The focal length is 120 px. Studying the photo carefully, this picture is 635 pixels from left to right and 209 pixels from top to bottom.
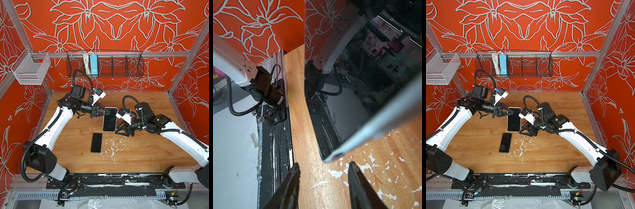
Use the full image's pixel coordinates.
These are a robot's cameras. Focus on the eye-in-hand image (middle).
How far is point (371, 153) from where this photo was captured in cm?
28.3

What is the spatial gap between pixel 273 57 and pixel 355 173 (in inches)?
27.76

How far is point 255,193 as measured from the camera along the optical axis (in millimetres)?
368

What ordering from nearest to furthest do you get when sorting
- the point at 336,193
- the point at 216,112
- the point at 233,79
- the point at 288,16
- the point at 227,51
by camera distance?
the point at 336,193 < the point at 227,51 < the point at 233,79 < the point at 288,16 < the point at 216,112

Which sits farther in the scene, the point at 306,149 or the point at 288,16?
the point at 288,16

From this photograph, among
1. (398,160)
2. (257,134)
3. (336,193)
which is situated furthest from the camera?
(257,134)

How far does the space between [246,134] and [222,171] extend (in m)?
0.14

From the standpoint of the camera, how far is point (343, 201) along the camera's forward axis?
268 mm

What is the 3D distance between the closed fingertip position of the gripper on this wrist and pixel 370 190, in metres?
0.04

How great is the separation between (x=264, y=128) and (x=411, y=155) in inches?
18.01

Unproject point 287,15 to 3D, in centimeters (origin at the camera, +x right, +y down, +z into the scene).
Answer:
(-13.9, -38.7, 54.1)

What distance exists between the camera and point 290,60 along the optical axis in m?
0.59

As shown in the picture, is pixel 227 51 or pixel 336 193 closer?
pixel 336 193

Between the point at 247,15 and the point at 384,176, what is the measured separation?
731 millimetres

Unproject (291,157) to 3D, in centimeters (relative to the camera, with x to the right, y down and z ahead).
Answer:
(-7.8, 15.2, 36.8)

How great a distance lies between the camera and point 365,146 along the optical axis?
0.963ft

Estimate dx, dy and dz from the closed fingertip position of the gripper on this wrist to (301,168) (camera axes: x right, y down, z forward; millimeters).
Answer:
(-48, 120, 244)

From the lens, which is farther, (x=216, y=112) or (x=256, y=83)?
(x=216, y=112)

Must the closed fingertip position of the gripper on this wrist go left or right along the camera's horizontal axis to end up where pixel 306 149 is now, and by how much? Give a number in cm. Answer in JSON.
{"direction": "left", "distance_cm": 3.7}

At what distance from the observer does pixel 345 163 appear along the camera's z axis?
0.30 metres

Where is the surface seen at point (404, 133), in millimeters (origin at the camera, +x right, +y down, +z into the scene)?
(209, 64, 271)

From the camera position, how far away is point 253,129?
484 mm

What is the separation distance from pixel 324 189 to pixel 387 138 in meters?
0.20

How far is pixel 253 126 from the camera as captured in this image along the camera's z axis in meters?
0.49

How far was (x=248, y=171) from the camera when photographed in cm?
41.1

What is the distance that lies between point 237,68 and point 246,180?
331 millimetres

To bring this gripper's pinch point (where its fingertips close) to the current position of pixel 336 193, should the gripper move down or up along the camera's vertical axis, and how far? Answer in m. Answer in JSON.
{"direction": "down", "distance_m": 0.149}
